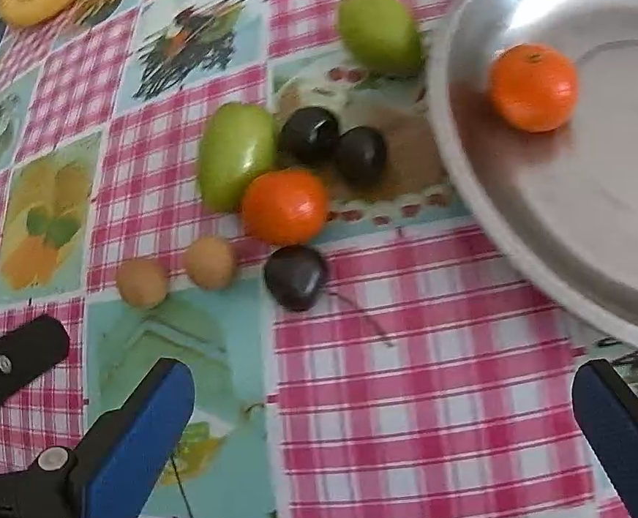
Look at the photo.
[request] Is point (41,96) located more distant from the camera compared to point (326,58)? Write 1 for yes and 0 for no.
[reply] 1
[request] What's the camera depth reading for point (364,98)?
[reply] 21.9cm
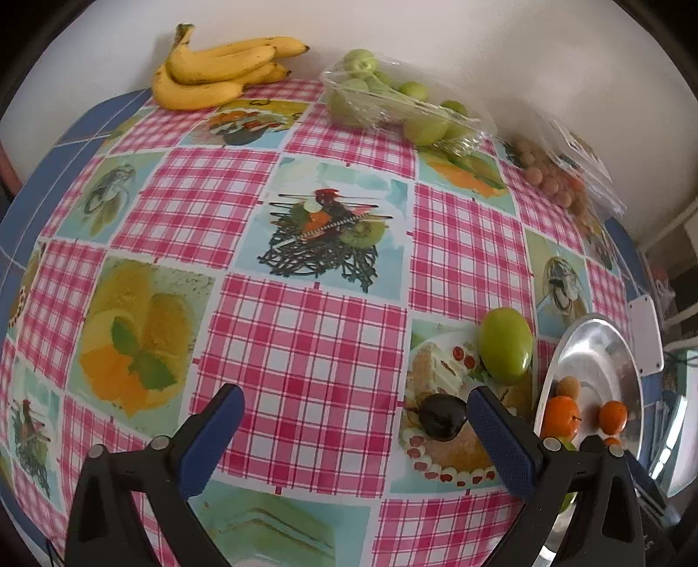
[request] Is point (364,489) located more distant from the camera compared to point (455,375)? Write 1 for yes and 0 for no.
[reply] 0
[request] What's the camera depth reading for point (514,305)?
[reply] 19.7cm
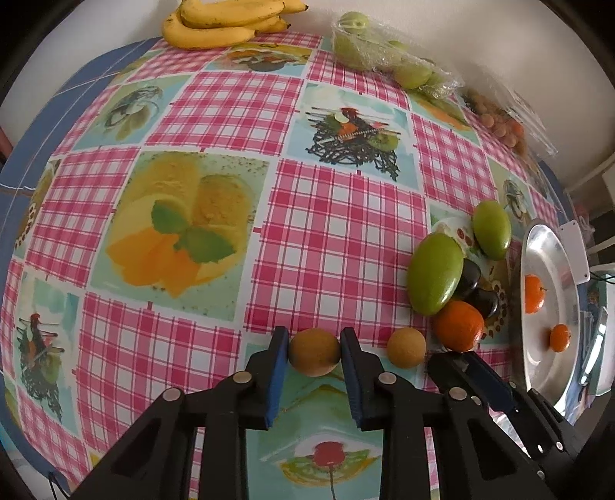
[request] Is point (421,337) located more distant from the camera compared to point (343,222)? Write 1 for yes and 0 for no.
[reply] 0
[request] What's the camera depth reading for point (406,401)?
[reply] 6.2cm
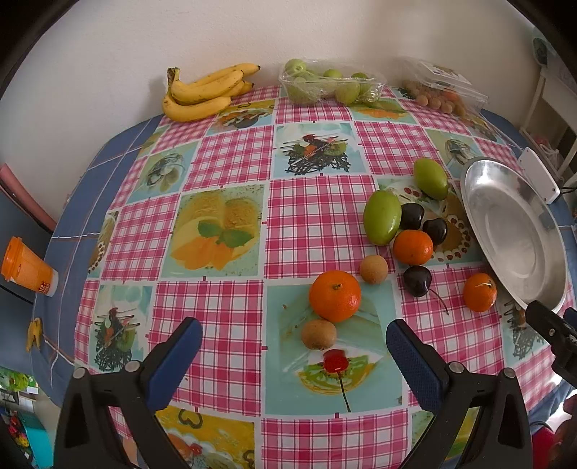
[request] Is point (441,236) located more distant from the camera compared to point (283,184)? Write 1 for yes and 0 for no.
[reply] 0
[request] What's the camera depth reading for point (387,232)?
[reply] 18.2cm
